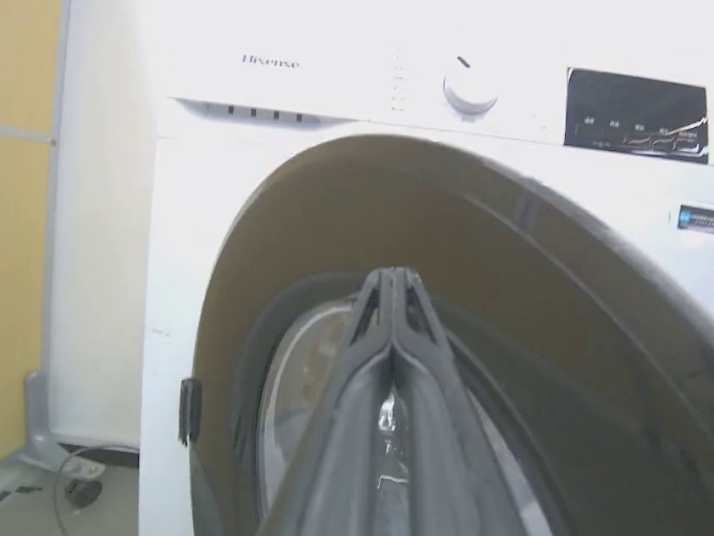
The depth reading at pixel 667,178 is 384 millimetres.
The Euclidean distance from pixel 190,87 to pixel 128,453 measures 942 millimetres.
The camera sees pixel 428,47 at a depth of 402 millimetres.
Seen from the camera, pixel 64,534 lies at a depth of 853 millimetres.
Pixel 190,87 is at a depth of 415 millimetres.
